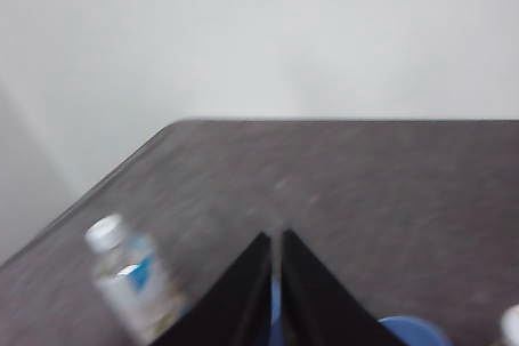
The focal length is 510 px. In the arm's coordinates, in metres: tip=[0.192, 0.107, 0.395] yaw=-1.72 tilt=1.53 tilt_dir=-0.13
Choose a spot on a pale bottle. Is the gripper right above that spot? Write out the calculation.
Pale bottle: pixel (134, 281)
Spot straight below the gripper: below the picture
Gap right in the picture ≈ -0.206 m
Gap up in the picture ≈ 0.274 m
Picture right, in the arm's axes = (cos(yaw), sin(yaw)) = (cos(-1.72), sin(-1.72)) = (-0.149, -0.989)
Picture up, in the arm's axes = (-sin(yaw), cos(yaw)) = (0.989, -0.149)
Move = gap right × picture right + gap up × picture up = -0.206 × (-0.149, -0.989) + 0.274 × (0.989, -0.149) = (0.302, 0.163) m
New position = tip + move = (0.192, 0.107) + (0.302, 0.163) = (0.494, 0.270) m
Length of the move = √(0.302² + 0.163²) = 0.343 m
Lined up (within 0.02 m)? 0.343 ≥ 0.02, so no
